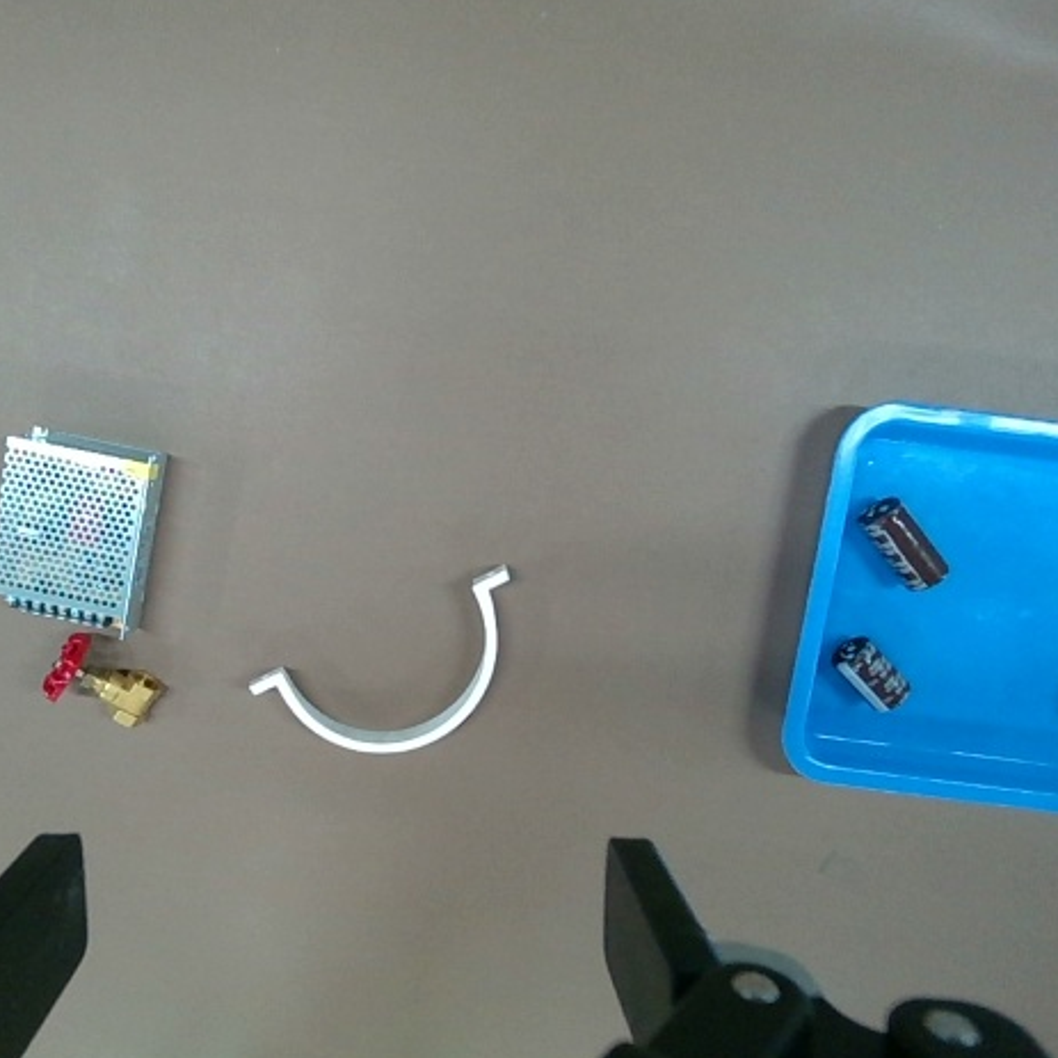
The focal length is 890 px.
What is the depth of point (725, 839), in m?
0.651
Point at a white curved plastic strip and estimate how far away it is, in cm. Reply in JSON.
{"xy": [339, 734], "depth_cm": 63.1}
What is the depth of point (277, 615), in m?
0.640
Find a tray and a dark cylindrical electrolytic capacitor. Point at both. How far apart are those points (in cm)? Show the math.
Tray: at (1015, 497), depth: about 60.6 cm
Dark cylindrical electrolytic capacitor: at (892, 529), depth: about 58.4 cm
Gap across the image: about 10.1 cm
Depth gap = 60.6 - 58.4 = 2.2 cm
Distance = sqrt(gap across the image^2 + depth gap^2) = sqrt(10.1^2 + 2.2^2) = 10.3 cm
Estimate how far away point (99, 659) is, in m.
0.649
